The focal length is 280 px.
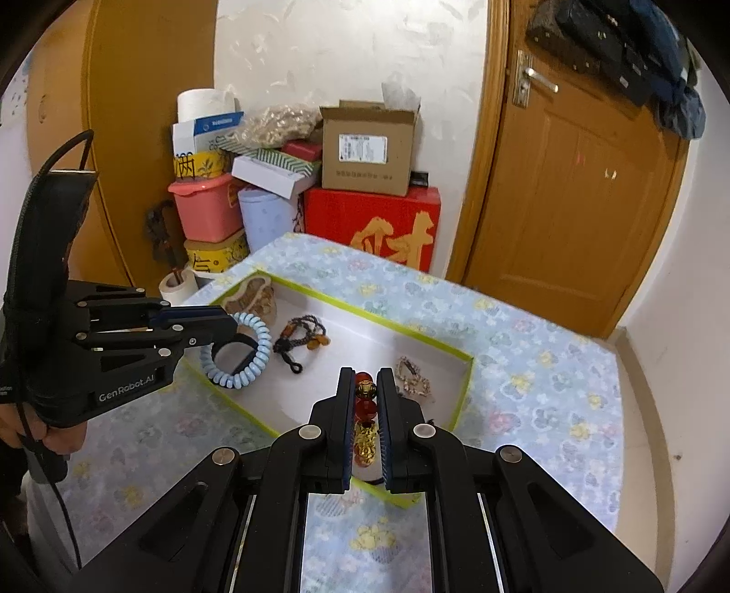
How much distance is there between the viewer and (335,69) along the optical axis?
25.16 inches

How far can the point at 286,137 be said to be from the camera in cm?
62.0

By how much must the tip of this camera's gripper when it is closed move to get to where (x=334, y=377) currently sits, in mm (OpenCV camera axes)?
(-29, 32, 134)

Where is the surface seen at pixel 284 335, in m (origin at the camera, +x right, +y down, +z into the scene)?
(-0.082, 0.030, 0.283)

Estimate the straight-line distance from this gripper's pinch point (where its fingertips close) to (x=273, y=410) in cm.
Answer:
14.2

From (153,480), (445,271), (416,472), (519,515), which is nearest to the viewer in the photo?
(519,515)

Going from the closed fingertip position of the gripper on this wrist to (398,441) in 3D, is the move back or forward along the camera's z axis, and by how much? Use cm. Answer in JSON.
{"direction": "back", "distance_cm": 5.4}

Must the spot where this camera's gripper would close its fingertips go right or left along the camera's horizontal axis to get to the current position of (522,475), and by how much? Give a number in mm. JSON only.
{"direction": "right", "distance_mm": 40}

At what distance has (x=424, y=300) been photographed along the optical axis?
1.178 ft

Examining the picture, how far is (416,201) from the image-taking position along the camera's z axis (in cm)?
72.3

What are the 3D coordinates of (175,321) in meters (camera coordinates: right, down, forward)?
(-0.112, 0.009, 0.141)

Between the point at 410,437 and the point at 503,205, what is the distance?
0.90 meters

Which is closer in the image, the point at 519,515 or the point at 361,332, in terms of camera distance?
the point at 519,515

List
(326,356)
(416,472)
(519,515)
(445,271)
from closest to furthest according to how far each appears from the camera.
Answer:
(519,515) → (416,472) → (326,356) → (445,271)

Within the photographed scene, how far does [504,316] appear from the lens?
13.48 inches

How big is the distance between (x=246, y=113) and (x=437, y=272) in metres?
0.94

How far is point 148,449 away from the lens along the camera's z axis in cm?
17.9

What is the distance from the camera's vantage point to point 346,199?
2.443 ft

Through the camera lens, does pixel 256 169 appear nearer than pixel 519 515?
No

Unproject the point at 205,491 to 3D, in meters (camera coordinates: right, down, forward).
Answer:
(-0.040, 0.047, 0.052)

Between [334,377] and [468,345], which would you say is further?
[468,345]

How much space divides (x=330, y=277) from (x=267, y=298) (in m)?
0.11

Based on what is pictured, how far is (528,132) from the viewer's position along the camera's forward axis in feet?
1.98

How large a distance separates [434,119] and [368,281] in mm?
648

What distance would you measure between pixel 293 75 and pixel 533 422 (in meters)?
1.05

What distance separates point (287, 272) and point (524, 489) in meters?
0.39

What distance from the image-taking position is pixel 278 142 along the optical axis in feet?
2.04
